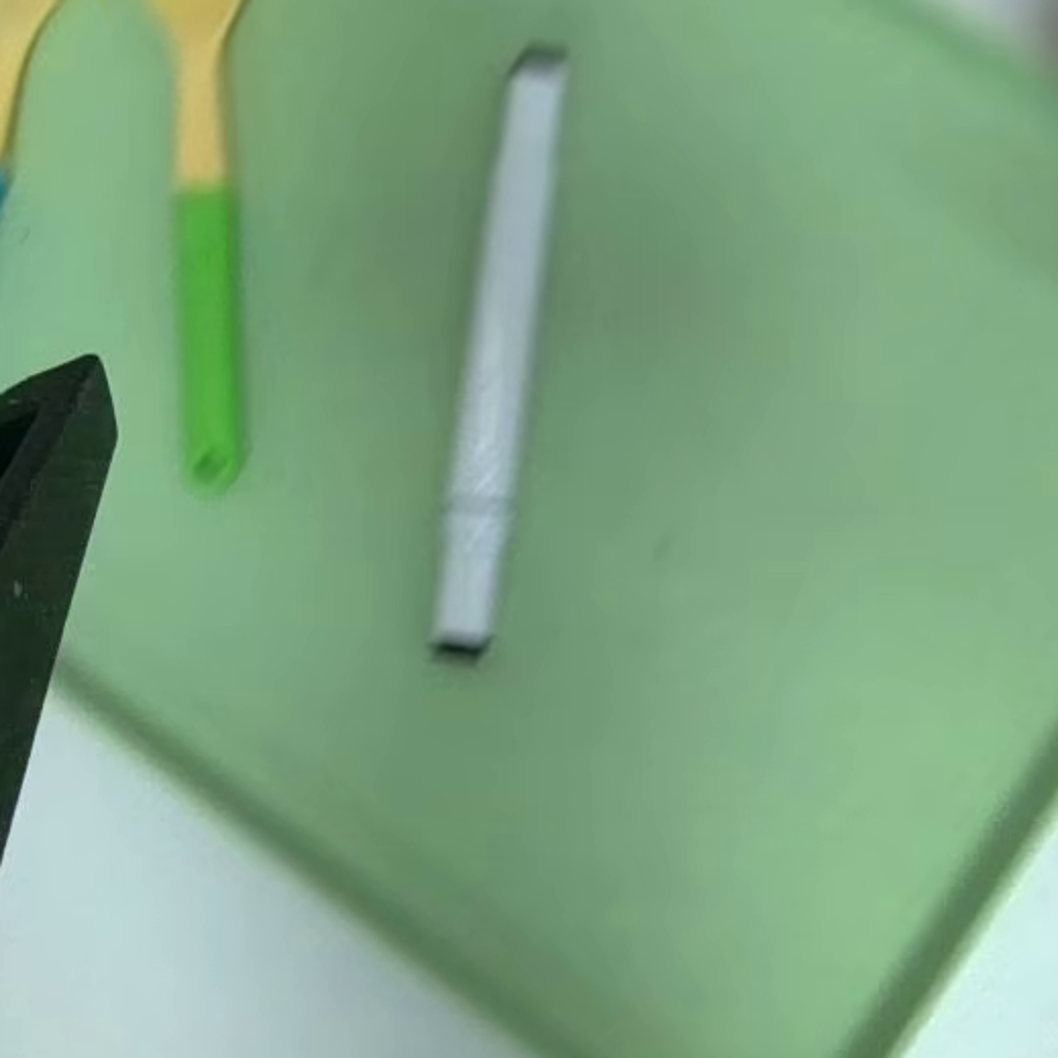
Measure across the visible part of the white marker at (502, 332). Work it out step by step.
True size: about 15.4 cm
Edge pixels: (458, 652), (543, 47)
Apparent size = sqrt((543 - 458)^2 + (652 - 47)^2) = 611 px
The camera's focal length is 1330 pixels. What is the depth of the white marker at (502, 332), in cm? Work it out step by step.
Distance from the camera = focal length * true size / apparent size = 1330 * 15.4 / 611 = 33.5 cm
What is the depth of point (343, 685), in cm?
32.6
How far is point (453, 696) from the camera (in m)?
0.325
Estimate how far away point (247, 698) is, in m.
0.327
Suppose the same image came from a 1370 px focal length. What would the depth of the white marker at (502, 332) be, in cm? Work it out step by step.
Distance from the camera = focal length * true size / apparent size = 1370 * 15.4 / 611 = 34.5 cm
